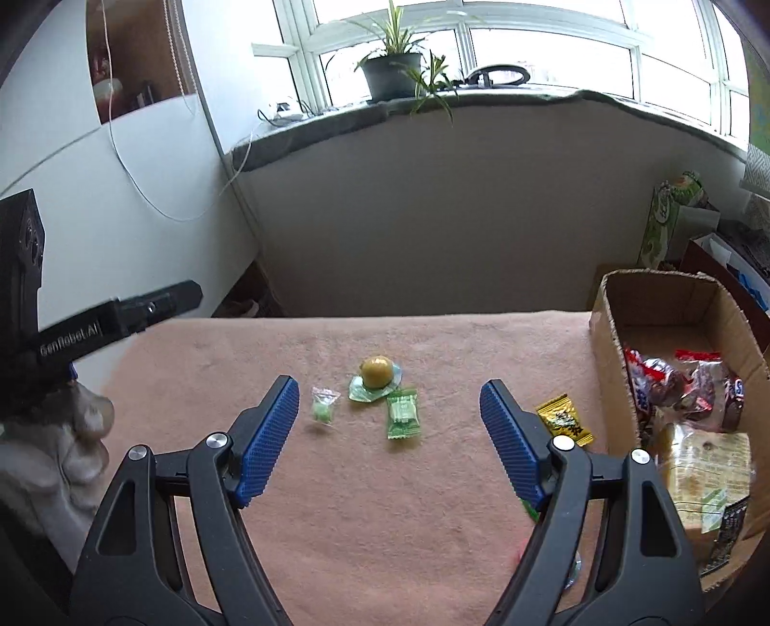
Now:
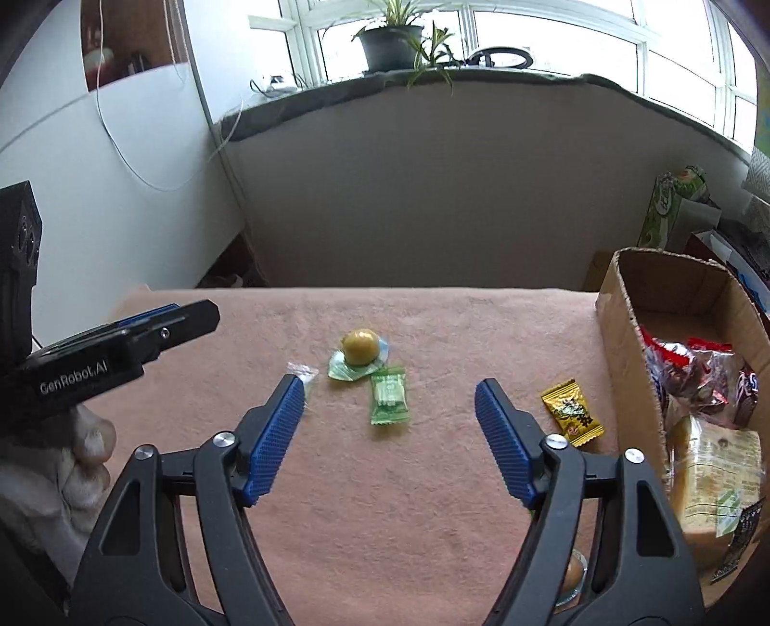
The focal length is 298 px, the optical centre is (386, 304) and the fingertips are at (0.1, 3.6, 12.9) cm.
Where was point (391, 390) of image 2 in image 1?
[405, 409]
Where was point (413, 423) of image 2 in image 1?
[424, 437]
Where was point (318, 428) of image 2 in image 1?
[341, 443]
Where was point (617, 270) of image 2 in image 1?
[604, 294]
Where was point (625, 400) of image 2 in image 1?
[610, 412]
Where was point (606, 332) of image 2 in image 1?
[597, 350]
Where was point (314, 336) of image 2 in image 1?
[335, 363]
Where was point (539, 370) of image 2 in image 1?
[535, 387]
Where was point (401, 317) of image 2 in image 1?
[412, 344]
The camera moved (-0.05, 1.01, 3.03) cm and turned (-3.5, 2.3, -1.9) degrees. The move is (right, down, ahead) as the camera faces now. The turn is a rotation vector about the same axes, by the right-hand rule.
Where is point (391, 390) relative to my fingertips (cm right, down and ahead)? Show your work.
In image 1: (405, 409)
Lens distortion: small
Corrected for the turn = (405, 409) rotated by (3.5, -2.3, 1.9) degrees = (390, 389)
Parallax in x = 390 - 391 = -1 px, too small to triangulate
Depth by eye: about 19.5 cm
Right of the camera: about 0.3 cm
Down from the camera: about 5.8 cm
Offset = (right, down, depth) - fingertips = (0.3, 5.8, 19.5) - (0.1, 3.6, 12.9) = (0.2, 2.2, 6.6) cm
Between the fingers? no
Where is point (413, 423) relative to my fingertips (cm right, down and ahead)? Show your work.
In image 1: (424, 437)
Lens distortion: small
Corrected for the turn = (424, 437) rotated by (3.5, -2.3, 1.9) degrees = (407, 416)
Parallax in y = 416 - 423 = -7 px, too small to triangulate
Depth by eye: about 18.0 cm
Right of the camera: about 1.7 cm
Down from the camera: about 7.7 cm
Offset = (right, down, depth) - fingertips = (1.7, 7.7, 18.0) - (0.1, 3.6, 12.9) = (1.6, 4.1, 5.1) cm
Between the fingers? no
